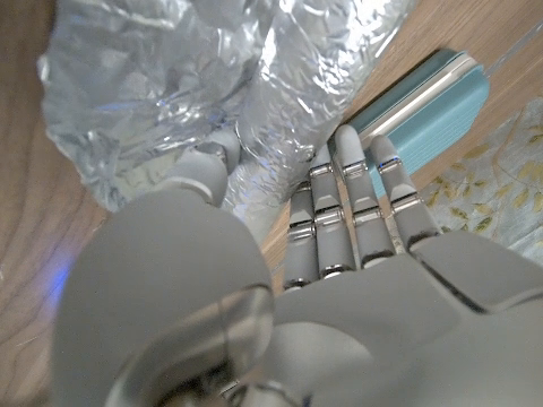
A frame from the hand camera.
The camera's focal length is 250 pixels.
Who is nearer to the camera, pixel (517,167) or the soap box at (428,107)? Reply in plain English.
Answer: Should be the soap box at (428,107).
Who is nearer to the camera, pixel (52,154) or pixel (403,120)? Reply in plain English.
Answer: Should be pixel (52,154).
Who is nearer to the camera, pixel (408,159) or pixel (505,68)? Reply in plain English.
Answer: Should be pixel (408,159).
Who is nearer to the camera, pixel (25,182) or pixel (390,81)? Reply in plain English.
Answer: Should be pixel (25,182).
